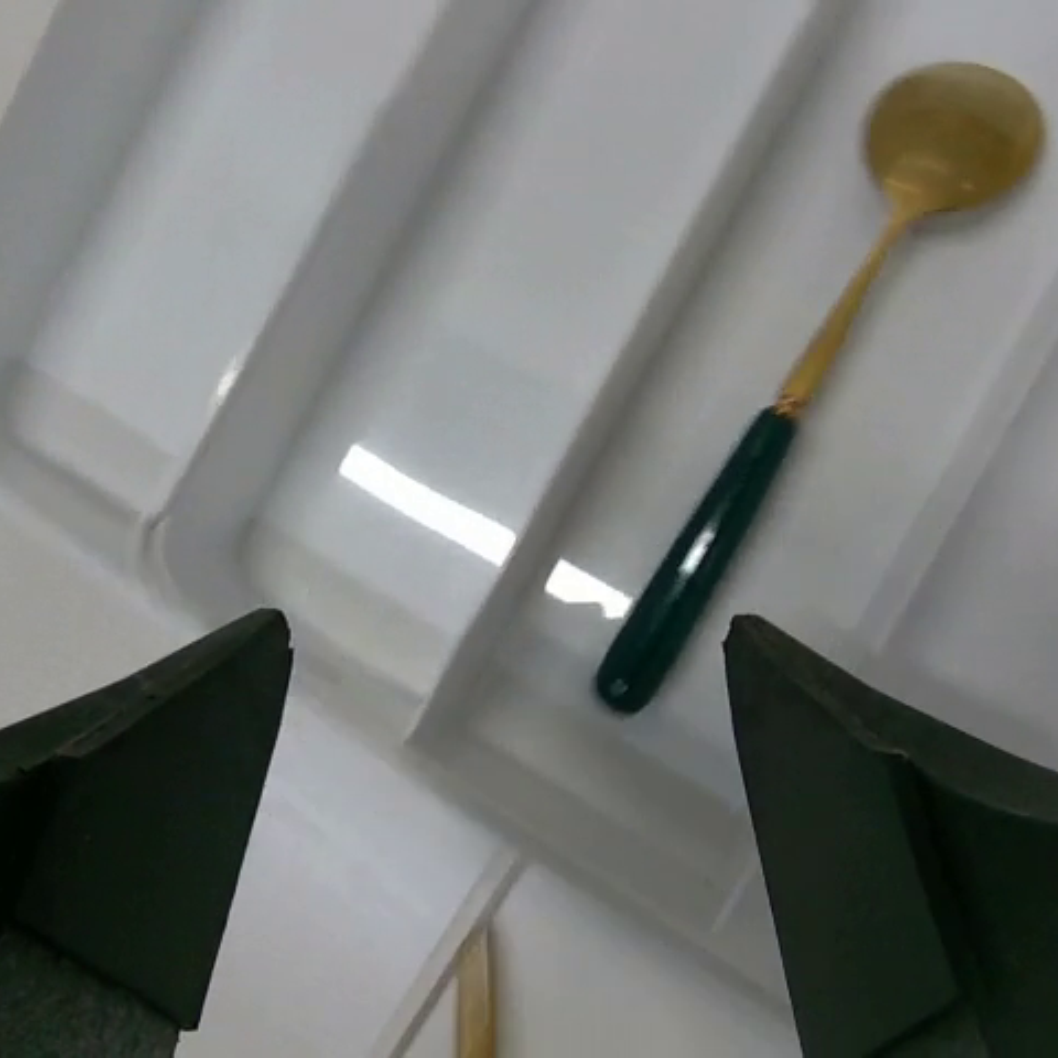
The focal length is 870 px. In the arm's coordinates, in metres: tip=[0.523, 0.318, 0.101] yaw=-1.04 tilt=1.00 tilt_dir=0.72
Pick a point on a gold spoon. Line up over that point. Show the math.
Gold spoon: pixel (955, 131)
Spot straight below the gripper: (599, 626)
Offset right in the picture: about 0.087 m
Offset up in the picture: about 0.117 m
Picture right, in the arm's axes = (cos(yaw), sin(yaw)) = (cos(-1.04), sin(-1.04)) = (0.506, -0.862)
Picture up, in the arm's axes = (-sin(yaw), cos(yaw)) = (0.862, 0.506)
Move = offset right * picture right + offset up * picture up = 0.087 * (0.506, -0.862) + 0.117 * (0.862, 0.506) = (0.145, -0.016) m
New position = tip + move = (0.523, 0.318) + (0.145, -0.016) = (0.668, 0.302) m
Distance to move = sqrt(0.145^2 + (-0.016)^2) = 0.146 m
Lined up before moving (within 0.02 m)? 0.146 >= 0.02, so no
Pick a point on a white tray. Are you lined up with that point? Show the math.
White tray: pixel (413, 441)
Spot straight below the gripper: (599, 626)
Offset right in the picture: about -0.051 m
Offset up in the picture: about 0.049 m
Picture right, in the arm's axes = (cos(yaw), sin(yaw)) = (cos(-1.04), sin(-1.04)) = (0.506, -0.862)
Picture up, in the arm's axes = (-sin(yaw), cos(yaw)) = (0.862, 0.506)
Move = offset right * picture right + offset up * picture up = -0.051 * (0.506, -0.862) + 0.049 * (0.862, 0.506) = (0.016, 0.069) m
New position = tip + move = (0.523, 0.318) + (0.016, 0.069) = (0.539, 0.387) m
Distance to move = sqrt(0.016^2 + 0.069^2) = 0.071 m
Lined up (within 0.02 m)? 0.071 >= 0.02, so no
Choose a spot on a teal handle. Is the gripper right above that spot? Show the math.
Teal handle: pixel (666, 611)
Spot straight below the gripper: (599, 626)
Offset right in the picture: about 0.018 m
Offset up in the picture: about 0.003 m
Picture right, in the arm's axes = (cos(yaw), sin(yaw)) = (cos(-1.04), sin(-1.04)) = (0.506, -0.862)
Picture up, in the arm's axes = (-sin(yaw), cos(yaw)) = (0.862, 0.506)
Move = offset right * picture right + offset up * picture up = 0.018 * (0.506, -0.862) + 0.003 * (0.862, 0.506) = (0.012, -0.014) m
New position = tip + move = (0.523, 0.318) + (0.012, -0.014) = (0.535, 0.304) m
Distance to move = sqrt(0.012^2 + (-0.014)^2) = 0.018 m
Lined up (within 0.02 m)? 0.018 < 0.02, so yes
